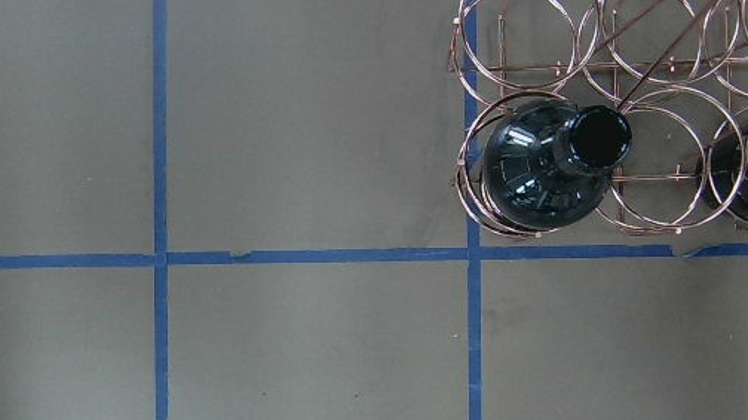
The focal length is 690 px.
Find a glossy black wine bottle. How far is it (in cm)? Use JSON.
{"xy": [554, 152], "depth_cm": 30.4}
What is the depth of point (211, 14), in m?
0.536
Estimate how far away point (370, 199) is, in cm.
53.5
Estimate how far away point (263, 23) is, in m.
0.535
